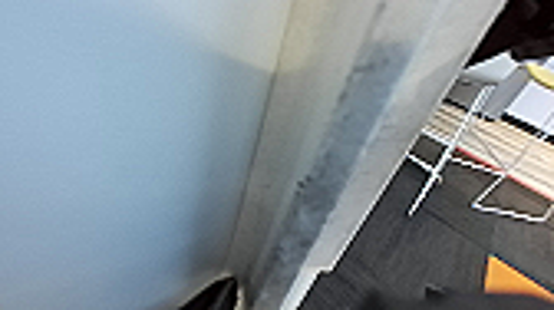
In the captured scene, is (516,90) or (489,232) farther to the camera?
(516,90)

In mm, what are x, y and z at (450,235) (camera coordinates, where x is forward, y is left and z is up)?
(1605, -965, -397)

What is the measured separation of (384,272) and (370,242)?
0.519 feet

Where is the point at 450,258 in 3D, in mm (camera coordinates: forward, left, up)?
(1475, -888, -481)

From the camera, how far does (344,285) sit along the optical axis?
1243 millimetres

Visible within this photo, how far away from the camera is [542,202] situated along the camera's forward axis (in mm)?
2052

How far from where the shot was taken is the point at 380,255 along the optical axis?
1.402 m

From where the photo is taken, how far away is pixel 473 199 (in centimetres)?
191.3

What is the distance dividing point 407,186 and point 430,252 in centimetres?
49.7

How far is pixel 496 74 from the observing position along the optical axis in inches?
48.17

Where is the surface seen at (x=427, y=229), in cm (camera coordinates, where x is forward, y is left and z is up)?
(160.4, -83.8, -36.1)

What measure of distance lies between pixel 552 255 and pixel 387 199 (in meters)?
0.958

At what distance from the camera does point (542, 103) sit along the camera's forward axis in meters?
2.886

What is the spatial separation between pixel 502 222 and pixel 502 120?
6.108 feet

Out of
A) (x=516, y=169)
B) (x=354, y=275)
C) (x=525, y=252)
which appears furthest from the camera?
(x=516, y=169)

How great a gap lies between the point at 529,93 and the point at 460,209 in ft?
6.906

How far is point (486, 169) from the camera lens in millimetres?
2225

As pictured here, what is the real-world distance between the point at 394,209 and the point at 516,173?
4.377 feet

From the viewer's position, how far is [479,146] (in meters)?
2.517

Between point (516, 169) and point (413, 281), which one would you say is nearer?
point (413, 281)

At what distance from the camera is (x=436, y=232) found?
1.602 metres

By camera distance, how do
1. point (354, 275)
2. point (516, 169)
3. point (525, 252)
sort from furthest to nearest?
1. point (516, 169)
2. point (525, 252)
3. point (354, 275)

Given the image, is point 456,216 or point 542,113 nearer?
point 456,216
